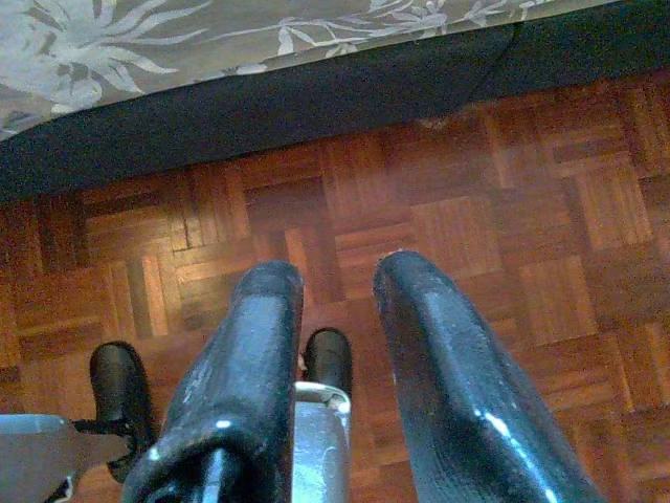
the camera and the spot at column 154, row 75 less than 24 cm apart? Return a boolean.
false
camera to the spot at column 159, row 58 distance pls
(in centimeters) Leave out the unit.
41.3
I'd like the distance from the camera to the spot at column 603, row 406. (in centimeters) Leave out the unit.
69.0
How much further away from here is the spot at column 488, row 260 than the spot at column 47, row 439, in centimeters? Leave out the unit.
31.0
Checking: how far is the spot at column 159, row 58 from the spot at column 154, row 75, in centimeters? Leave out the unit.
3.1
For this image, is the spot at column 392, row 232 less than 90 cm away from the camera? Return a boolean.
true
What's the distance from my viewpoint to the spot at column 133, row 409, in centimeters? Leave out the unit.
61.2
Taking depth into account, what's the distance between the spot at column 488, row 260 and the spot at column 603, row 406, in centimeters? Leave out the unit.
30.5
